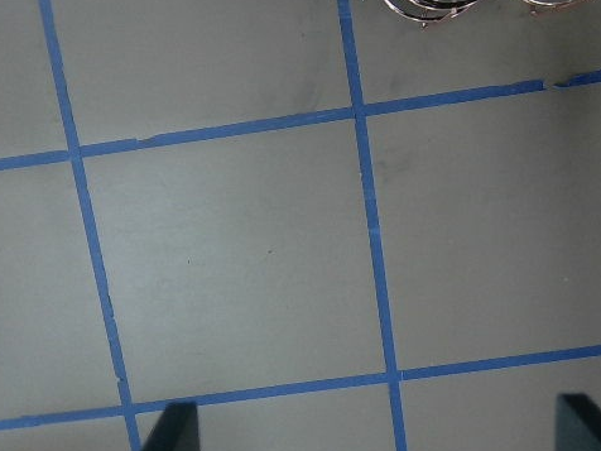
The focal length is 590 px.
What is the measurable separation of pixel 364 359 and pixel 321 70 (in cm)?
25.8

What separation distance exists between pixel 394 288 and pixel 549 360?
0.508 ft

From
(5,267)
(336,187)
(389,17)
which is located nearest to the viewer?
(389,17)

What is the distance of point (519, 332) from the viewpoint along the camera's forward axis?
0.519m

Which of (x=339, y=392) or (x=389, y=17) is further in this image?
(x=339, y=392)

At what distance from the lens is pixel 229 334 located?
0.537 meters

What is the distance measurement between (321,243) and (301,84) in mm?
137

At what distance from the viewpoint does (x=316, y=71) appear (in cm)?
48.0

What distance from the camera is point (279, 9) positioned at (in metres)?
0.471

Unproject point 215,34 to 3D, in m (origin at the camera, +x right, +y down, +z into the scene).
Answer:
(-0.070, -0.157, 0.479)

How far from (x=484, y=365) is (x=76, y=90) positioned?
1.404 feet

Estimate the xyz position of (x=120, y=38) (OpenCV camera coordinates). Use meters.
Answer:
(-0.148, -0.154, 0.485)

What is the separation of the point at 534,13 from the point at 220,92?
26.5cm

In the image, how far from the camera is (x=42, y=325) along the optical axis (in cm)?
54.7

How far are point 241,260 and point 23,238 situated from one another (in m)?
0.193

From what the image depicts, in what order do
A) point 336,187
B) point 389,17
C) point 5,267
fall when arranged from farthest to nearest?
point 5,267, point 336,187, point 389,17

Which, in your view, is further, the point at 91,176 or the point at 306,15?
the point at 91,176

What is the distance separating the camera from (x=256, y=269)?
52.2 cm

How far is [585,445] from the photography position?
0.419ft

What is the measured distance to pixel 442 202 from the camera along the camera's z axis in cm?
49.8

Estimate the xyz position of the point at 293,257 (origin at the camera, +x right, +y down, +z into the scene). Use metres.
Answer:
(-0.006, 0.027, 0.517)

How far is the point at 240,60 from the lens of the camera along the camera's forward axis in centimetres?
48.3

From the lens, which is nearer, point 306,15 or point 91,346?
point 306,15
